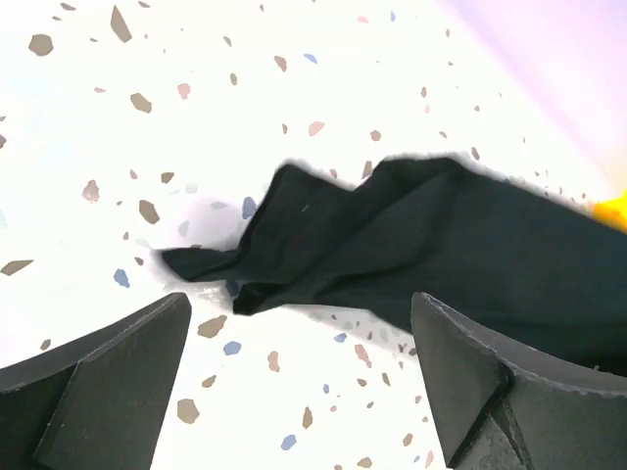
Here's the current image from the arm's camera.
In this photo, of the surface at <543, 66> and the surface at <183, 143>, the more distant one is the surface at <543, 66>.
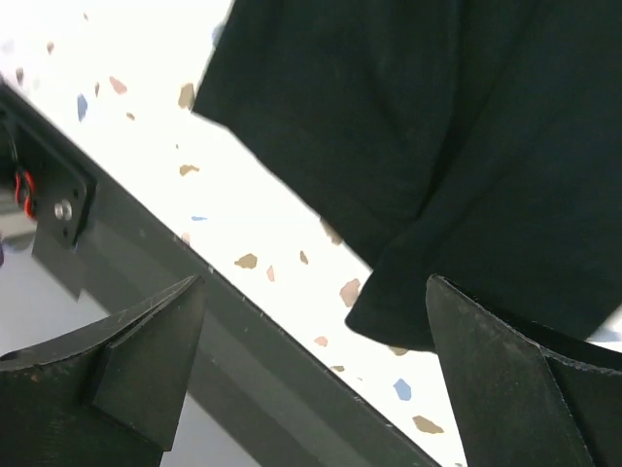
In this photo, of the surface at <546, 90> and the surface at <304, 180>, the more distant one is the surface at <304, 180>.
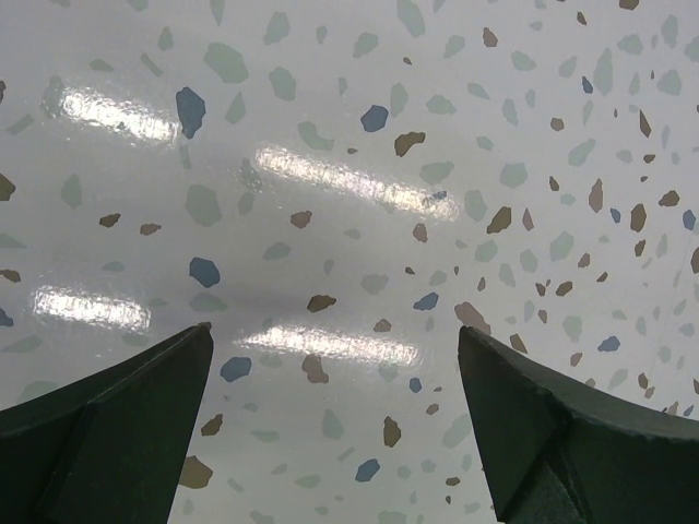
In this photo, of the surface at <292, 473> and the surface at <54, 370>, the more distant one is the surface at <292, 473>.
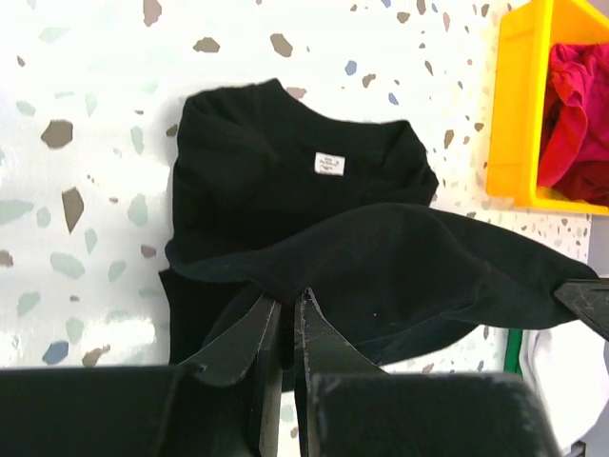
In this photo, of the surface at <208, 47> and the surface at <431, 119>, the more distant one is the surface at <431, 119>.
